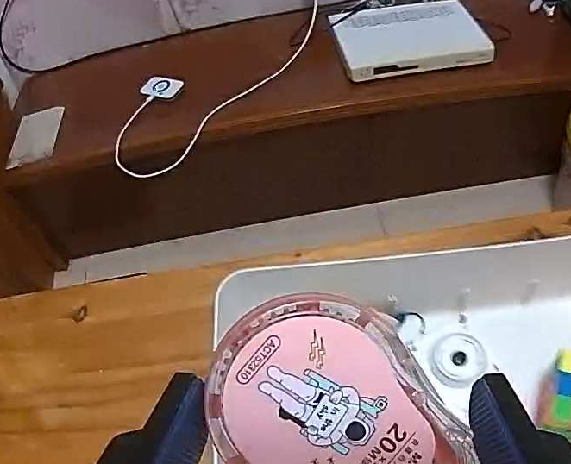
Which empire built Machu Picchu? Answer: The Inca Empire
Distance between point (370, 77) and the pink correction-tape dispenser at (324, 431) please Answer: Straight line: 1.013 meters.
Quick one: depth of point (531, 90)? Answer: Around 1.011 meters.
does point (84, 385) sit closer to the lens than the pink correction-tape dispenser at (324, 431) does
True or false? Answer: false
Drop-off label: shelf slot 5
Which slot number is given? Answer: Slot 5
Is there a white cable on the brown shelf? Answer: Yes, a white cable lies across the brown shelf.
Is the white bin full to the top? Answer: No, it's mostly empty.
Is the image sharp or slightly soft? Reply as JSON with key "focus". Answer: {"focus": "slightly soft"}
